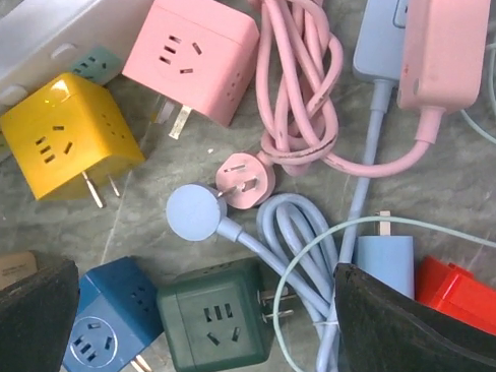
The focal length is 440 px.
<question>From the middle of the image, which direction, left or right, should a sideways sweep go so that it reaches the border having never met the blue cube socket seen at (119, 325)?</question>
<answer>right</answer>
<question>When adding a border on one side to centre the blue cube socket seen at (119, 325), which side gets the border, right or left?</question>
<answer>left</answer>
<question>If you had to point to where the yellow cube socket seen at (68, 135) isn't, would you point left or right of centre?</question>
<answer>right</answer>
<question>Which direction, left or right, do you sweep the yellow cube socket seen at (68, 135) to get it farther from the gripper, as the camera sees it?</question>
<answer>left</answer>
